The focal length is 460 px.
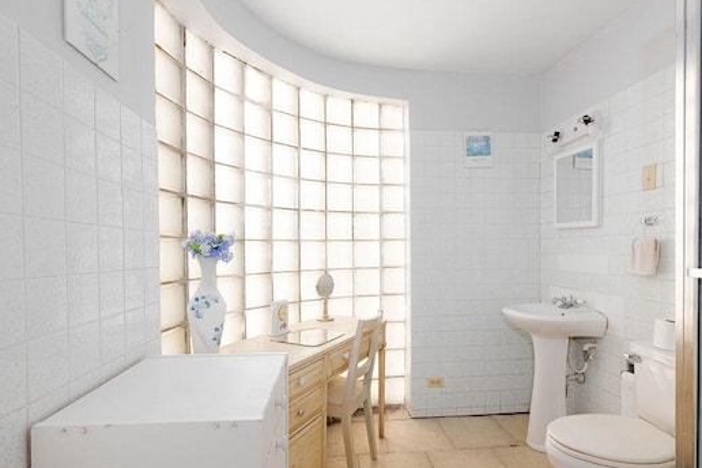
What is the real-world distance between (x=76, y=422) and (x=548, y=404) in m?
2.56

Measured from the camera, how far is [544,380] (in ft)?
8.80

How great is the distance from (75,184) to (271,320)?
1.52 meters

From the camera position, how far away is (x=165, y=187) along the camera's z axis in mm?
1983

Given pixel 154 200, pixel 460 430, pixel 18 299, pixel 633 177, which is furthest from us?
pixel 460 430

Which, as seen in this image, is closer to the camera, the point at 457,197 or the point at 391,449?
the point at 391,449

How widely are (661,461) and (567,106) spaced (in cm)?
221

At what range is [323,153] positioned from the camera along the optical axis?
3.17 metres

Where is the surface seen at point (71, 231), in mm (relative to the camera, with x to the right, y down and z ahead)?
(-632, -4, 1048)

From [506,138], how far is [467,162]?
343 millimetres

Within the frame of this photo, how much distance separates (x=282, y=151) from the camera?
2.89 metres

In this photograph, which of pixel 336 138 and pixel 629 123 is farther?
pixel 336 138

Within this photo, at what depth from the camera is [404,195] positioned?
3356mm

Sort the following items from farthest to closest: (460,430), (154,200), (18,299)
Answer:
1. (460,430)
2. (154,200)
3. (18,299)

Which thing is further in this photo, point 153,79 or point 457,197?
point 457,197

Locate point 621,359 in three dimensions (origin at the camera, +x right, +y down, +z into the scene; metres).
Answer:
(1.46, 0.68, 2.43)

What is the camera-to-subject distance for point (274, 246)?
2794mm

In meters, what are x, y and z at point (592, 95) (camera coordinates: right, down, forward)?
(1.44, -0.82, 2.75)

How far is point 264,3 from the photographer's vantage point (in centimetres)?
242

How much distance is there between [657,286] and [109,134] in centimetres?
238

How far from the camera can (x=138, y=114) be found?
1451 millimetres

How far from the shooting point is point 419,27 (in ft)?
8.78

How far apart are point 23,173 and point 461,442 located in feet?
8.92
